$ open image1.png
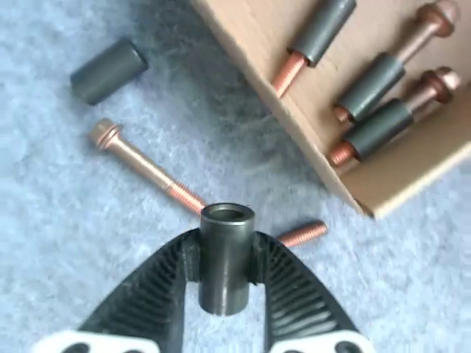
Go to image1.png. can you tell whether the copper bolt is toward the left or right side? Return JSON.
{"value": "left"}
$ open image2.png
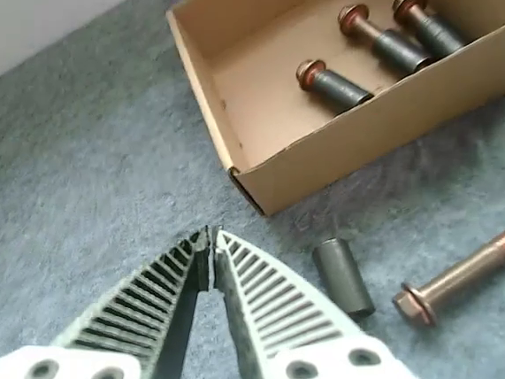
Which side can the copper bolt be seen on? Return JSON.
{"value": "right"}
